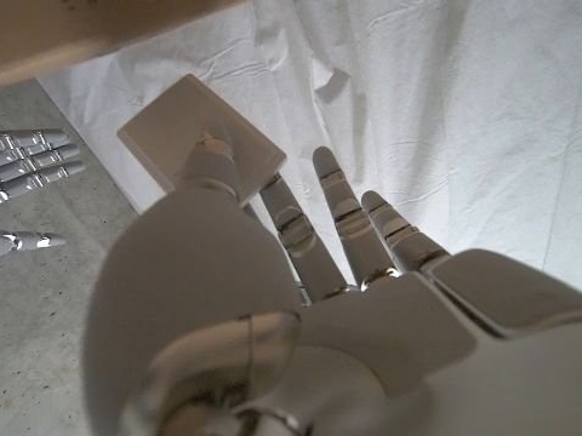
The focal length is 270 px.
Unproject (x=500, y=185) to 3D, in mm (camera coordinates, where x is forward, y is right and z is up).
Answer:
(620, 474, 66)

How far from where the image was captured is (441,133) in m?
0.58

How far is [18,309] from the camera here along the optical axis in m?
0.68

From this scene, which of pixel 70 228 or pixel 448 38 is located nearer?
pixel 448 38

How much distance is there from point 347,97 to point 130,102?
1.886ft

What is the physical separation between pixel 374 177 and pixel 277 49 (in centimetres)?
34.5

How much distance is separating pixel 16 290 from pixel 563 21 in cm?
126.1

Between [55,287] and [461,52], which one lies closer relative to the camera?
[461,52]

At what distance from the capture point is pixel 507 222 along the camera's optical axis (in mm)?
665

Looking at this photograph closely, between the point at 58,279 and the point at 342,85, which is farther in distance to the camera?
the point at 58,279

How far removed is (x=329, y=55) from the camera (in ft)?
1.85

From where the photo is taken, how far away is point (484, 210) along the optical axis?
66.0 cm

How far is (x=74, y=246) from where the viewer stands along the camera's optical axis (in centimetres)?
80.6

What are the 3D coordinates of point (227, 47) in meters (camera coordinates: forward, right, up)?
(0.605, -0.141, 0.346)

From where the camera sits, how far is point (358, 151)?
25.13 inches

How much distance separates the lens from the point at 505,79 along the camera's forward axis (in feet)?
1.67

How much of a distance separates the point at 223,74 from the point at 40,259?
681 millimetres
